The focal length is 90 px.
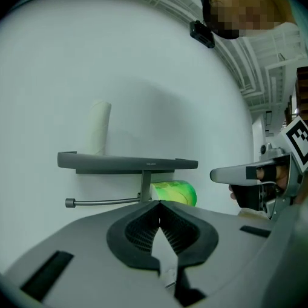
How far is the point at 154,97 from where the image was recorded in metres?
0.257

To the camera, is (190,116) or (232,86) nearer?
(190,116)

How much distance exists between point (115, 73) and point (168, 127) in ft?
0.743

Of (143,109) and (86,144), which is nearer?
(86,144)

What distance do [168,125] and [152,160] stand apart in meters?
0.176

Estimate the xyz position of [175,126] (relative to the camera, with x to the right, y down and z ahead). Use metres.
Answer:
(0.072, -0.096, 0.300)

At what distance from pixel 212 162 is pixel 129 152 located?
0.417 meters

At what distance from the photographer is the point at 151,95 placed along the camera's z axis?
9.92 inches

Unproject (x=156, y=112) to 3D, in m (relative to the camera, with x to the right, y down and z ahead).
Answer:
(0.008, -0.128, 0.264)

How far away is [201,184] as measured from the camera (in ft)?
1.243

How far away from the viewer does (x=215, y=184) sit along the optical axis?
44.8 cm

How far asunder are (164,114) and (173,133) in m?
0.071

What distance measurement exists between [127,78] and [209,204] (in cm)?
66.8

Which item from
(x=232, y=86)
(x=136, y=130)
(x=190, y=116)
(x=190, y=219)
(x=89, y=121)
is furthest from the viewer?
(x=232, y=86)

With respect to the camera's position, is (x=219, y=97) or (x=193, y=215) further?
(x=219, y=97)

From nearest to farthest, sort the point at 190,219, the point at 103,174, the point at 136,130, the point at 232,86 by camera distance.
the point at 190,219, the point at 103,174, the point at 136,130, the point at 232,86

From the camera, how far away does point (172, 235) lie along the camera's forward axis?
7.5 centimetres

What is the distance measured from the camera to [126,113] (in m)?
0.222

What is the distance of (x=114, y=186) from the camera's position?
213mm

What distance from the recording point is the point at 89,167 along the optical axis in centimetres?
10.8

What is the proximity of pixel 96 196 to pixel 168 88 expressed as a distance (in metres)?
0.399

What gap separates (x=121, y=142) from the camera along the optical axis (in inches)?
8.64

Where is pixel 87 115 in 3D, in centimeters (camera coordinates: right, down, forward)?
(-15.4, -8.9, 17.7)
